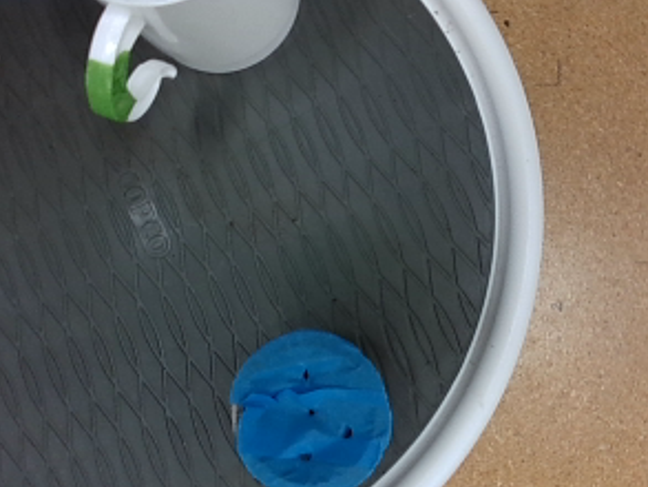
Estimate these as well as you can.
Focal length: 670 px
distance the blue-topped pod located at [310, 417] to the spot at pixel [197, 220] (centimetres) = 9
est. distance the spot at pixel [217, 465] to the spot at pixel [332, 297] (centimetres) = 8
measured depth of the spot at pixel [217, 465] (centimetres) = 26
